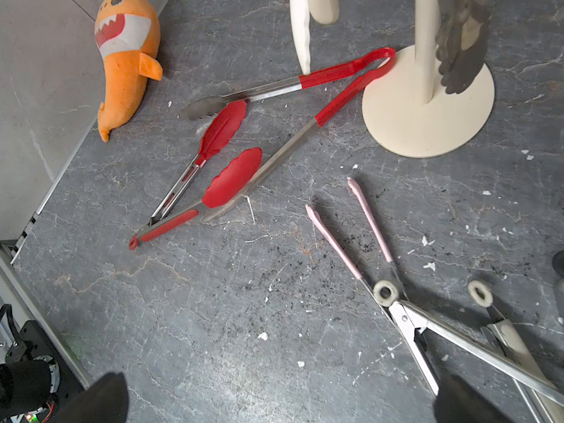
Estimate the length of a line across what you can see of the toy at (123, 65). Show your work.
Actual size ≈ 8.3 cm
Edge pixels: (104, 66), (159, 64)
Apparent size = √((159 - 104)² + (66 - 64)²) = 55 px
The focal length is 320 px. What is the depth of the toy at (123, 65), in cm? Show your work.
Depth = focal length × actual size / apparent size = 320 × 8.3 / 55 = 48.3 cm
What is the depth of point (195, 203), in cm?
39.2
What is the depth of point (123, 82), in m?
0.511
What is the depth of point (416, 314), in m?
0.285
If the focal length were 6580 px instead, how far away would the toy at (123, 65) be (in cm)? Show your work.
Depth = focal length × actual size / apparent size = 6580 × 8.3 / 55 = 993.0 cm
